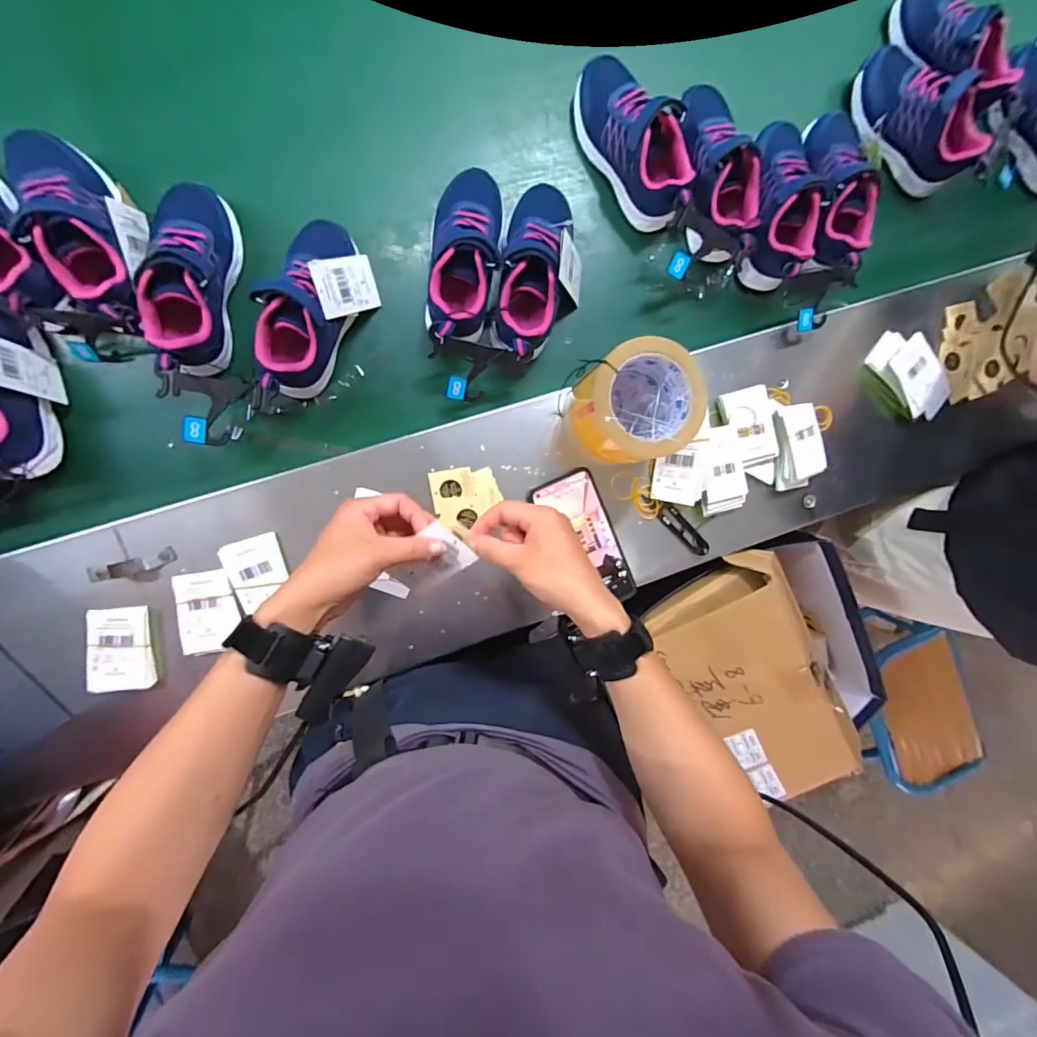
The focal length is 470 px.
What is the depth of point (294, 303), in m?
0.427
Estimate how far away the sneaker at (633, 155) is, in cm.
50.0
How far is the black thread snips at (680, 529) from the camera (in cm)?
55.0
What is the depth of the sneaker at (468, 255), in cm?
48.6
